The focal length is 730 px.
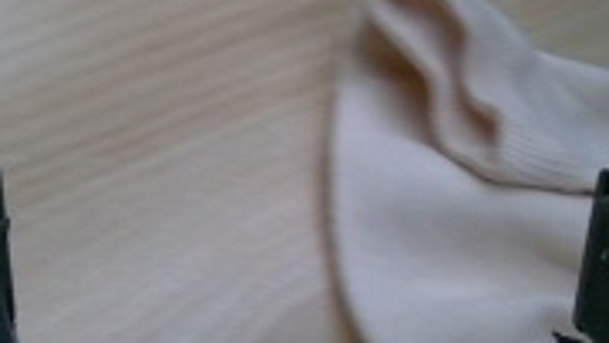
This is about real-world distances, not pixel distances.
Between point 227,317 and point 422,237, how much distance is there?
49 mm

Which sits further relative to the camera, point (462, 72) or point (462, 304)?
point (462, 72)

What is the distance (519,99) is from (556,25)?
0.054 meters

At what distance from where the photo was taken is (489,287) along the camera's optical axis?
0.522 feet

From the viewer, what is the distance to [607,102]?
0.649ft

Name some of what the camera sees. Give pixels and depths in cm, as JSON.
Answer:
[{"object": "sock", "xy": [486, 300], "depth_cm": 15.6}]

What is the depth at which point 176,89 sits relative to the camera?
167 millimetres

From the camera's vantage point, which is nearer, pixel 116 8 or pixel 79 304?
pixel 79 304

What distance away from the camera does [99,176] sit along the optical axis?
14.7 centimetres

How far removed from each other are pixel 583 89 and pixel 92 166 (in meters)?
0.127

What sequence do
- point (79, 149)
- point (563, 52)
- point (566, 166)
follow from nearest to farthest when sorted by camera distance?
point (79, 149) → point (566, 166) → point (563, 52)

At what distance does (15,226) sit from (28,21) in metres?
0.057

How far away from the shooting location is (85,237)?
0.453 feet

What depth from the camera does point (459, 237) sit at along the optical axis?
0.542ft

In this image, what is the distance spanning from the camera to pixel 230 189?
155 mm

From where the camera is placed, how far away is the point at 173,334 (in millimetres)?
132

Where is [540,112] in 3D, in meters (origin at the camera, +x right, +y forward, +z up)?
(0.056, 0.184, 0.014)

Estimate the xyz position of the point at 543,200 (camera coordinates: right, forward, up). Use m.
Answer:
(0.053, 0.172, -0.007)
